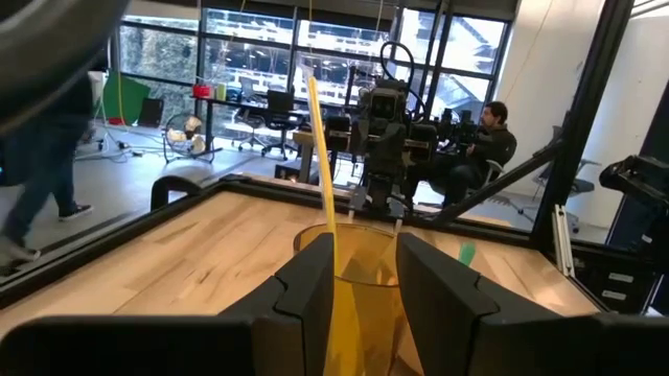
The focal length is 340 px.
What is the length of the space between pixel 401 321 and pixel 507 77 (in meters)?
4.77

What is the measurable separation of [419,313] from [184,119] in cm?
504.4

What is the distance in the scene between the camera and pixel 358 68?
4532 millimetres

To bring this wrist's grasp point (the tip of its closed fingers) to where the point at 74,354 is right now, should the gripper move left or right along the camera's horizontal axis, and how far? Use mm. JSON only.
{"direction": "left", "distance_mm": 38}

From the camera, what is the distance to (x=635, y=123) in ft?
10.97

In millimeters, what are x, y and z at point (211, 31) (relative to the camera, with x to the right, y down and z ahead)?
(-1697, -2167, 4561)

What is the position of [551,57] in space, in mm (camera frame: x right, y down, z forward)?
(2539, -1581, 3964)

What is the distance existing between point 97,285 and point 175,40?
5098 millimetres

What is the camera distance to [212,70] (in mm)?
4632

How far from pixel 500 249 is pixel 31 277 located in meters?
0.77

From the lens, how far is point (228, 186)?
31.68 inches

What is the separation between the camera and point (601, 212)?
3596 mm

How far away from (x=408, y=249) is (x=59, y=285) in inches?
17.82

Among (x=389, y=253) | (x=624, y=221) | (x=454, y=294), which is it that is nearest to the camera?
(x=454, y=294)

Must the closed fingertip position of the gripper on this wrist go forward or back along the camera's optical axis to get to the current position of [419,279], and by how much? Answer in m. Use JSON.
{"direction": "back", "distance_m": 0.025}

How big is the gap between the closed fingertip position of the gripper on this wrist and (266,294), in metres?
0.05

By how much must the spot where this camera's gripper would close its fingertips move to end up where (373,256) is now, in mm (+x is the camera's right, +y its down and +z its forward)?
(18, 30, 147)

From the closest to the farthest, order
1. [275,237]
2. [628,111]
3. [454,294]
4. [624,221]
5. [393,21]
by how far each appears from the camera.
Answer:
[454,294], [275,237], [624,221], [628,111], [393,21]

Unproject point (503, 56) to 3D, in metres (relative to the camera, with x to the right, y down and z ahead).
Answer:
(2.116, -1.711, 4.268)

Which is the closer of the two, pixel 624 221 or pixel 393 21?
pixel 624 221

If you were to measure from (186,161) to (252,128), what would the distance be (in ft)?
3.28

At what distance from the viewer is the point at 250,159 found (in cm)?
453.4

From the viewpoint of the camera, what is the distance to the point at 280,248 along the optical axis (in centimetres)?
56.4

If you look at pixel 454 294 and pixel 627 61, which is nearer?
pixel 454 294

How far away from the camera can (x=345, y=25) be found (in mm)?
4491

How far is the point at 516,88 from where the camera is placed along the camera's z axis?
416.7 cm

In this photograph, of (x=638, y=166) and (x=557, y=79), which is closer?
(x=638, y=166)
